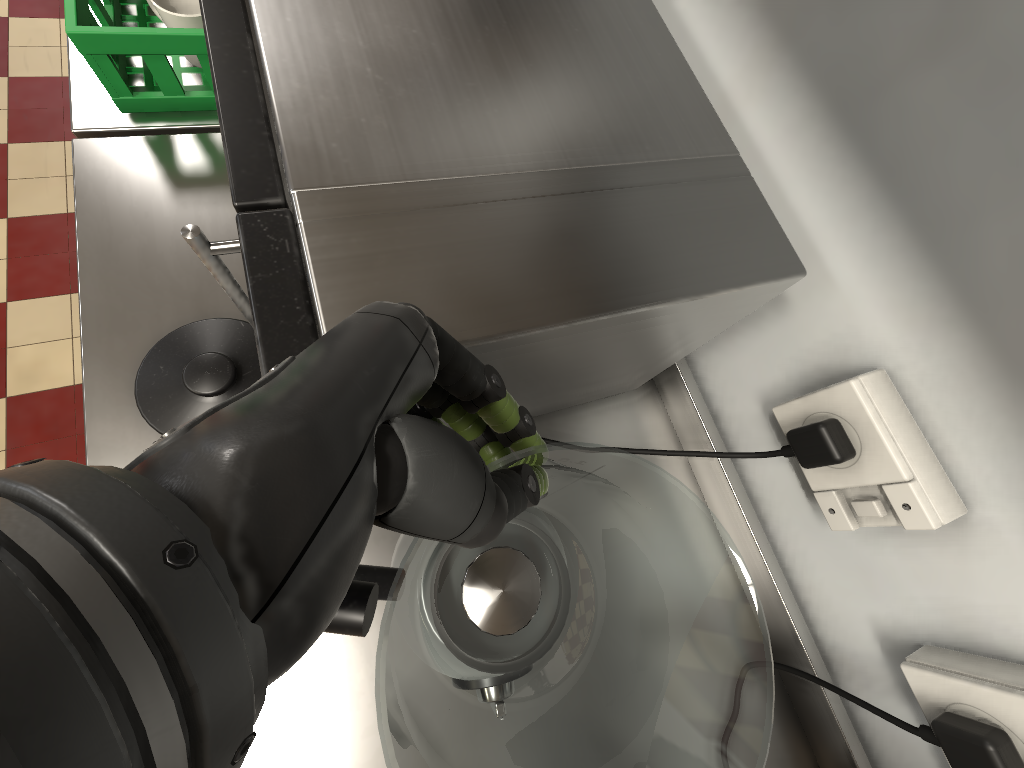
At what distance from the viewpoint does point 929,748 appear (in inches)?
15.09

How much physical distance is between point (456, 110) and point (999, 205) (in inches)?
14.18

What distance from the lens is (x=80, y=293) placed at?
18.88 inches

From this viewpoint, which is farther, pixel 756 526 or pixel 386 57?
pixel 756 526

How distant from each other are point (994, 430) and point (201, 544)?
0.45 metres

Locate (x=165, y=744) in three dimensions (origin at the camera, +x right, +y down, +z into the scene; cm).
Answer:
(-4.0, 4.2, 4.9)

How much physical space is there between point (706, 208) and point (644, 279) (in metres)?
0.10

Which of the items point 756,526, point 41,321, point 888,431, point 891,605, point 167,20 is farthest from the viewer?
point 41,321

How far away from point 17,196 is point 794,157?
216.3cm

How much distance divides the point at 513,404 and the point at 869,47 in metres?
0.39

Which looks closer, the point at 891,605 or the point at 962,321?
the point at 962,321

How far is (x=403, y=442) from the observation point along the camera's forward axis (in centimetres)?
9.8

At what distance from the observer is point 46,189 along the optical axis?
55.45 inches

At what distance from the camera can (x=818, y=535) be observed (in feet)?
1.44

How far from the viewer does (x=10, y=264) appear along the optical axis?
1.31 meters

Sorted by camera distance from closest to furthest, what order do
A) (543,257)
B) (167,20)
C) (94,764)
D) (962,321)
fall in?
(94,764) → (543,257) → (962,321) → (167,20)

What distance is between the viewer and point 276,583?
65mm

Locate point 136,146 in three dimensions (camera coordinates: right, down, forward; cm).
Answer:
(-49.4, -31.2, 55.4)

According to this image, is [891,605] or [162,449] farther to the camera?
[891,605]

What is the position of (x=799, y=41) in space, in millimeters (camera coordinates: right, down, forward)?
(240, -286, 352)

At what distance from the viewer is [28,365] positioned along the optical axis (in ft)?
4.03

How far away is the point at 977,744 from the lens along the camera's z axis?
0.951ft

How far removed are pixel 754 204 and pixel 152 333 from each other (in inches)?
24.73
